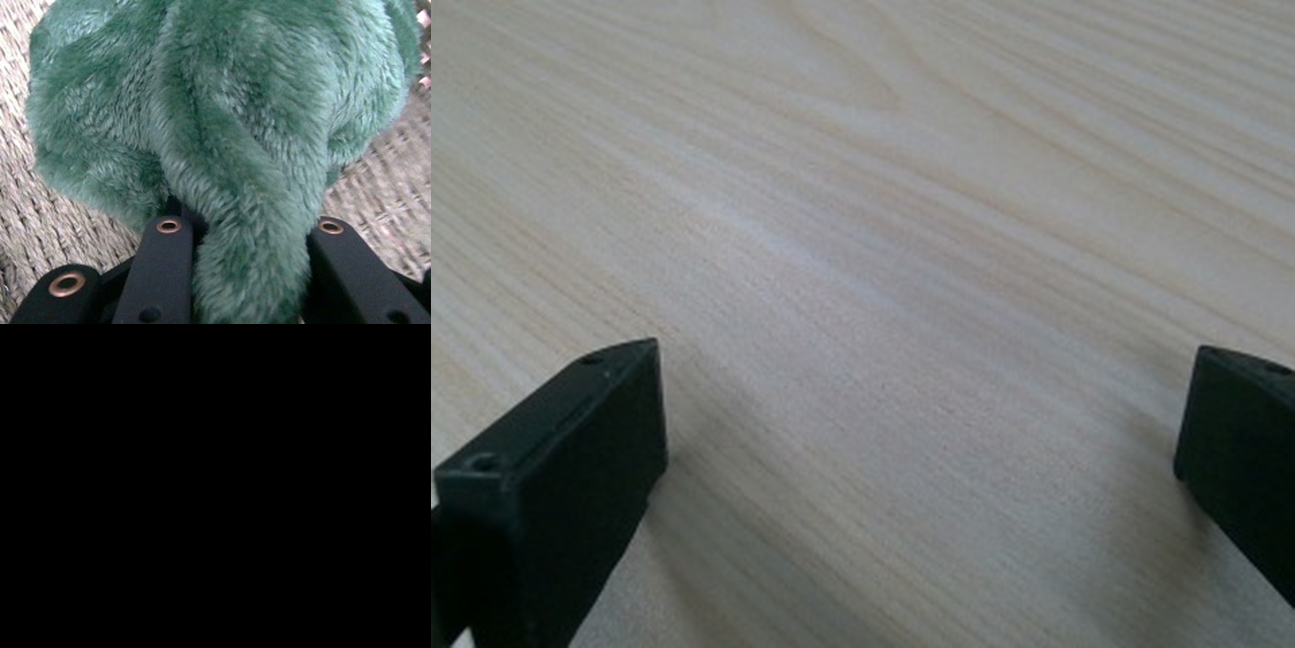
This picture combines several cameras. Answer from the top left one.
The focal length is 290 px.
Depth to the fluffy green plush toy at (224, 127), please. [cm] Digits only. 7.5
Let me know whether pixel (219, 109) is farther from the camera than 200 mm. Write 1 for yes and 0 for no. 0
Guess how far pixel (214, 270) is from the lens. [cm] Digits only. 6.6
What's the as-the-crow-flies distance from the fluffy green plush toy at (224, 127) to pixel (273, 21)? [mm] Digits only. 32
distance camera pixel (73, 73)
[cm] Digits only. 8.9
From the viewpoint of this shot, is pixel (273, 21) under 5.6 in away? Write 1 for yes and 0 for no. 1
